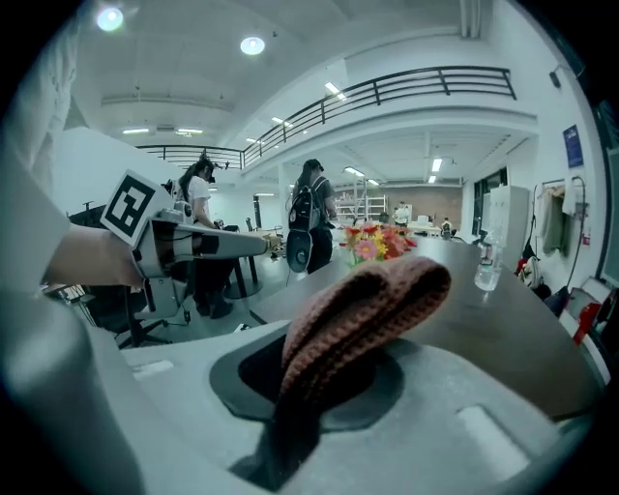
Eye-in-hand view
Need depth of the spot at pixel <208, 301> from the camera. Use cm. Round it. Reply in plain English.
It's 138 cm away.
